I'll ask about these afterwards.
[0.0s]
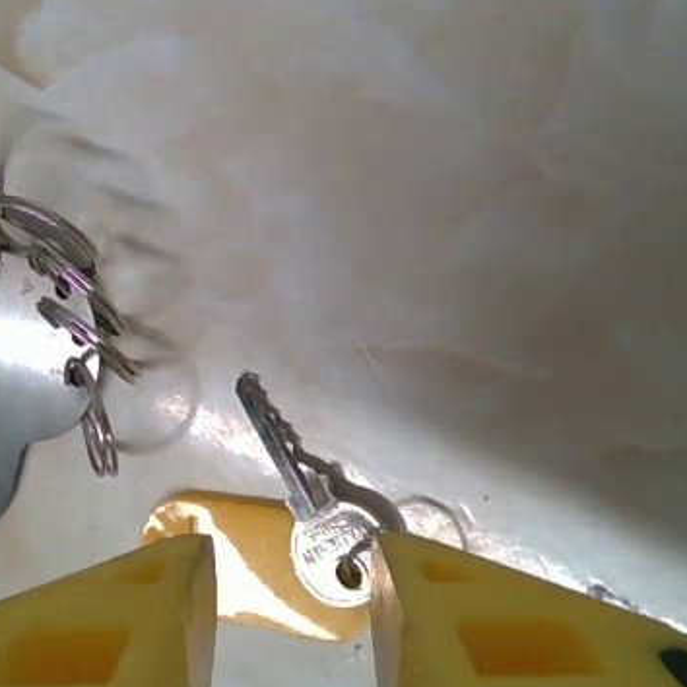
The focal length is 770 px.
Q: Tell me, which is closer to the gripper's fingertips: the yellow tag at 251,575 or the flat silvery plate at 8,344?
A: yellow tag
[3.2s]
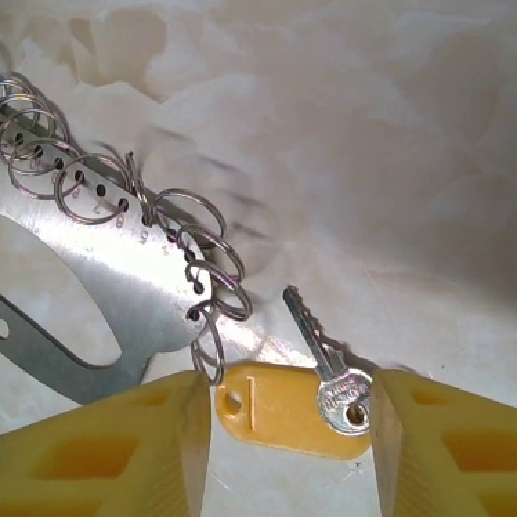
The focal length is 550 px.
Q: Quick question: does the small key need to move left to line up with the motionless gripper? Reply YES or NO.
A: YES.
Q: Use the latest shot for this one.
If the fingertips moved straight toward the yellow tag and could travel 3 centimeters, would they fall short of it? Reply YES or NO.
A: YES.
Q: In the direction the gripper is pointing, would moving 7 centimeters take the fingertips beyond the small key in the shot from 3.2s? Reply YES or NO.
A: YES.
